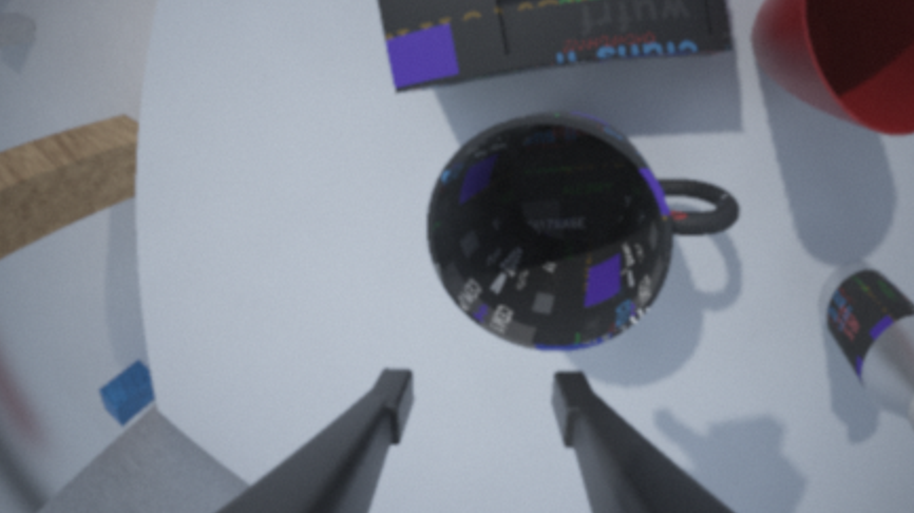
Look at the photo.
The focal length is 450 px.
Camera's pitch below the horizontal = 60 degrees
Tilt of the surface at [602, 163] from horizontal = 0 degrees
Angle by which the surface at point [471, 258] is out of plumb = 2 degrees
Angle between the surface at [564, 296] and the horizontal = 86 degrees
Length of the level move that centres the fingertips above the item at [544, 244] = 3.3 cm
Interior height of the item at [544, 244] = 10.2 cm
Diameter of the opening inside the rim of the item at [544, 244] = 8.9 cm
